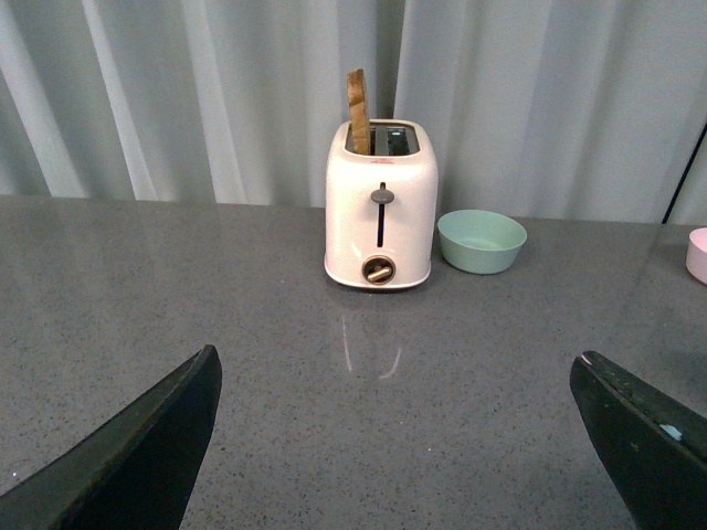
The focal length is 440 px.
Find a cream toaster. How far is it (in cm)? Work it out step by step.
Pixel: (381, 193)
Edges: (326, 203), (435, 205)
Size in the image = √((435 − 326)² + (205 − 203)²) = 109 px
Physical size ≈ 12.5 cm
Distance = focal length × physical size ÷ size in the image = 440 × 12.5 ÷ 109 = 50.5 cm
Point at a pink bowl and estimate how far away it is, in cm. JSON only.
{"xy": [696, 262], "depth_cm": 59.4}
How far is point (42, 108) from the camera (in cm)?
70.0
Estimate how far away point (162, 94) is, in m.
0.702
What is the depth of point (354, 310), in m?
0.526
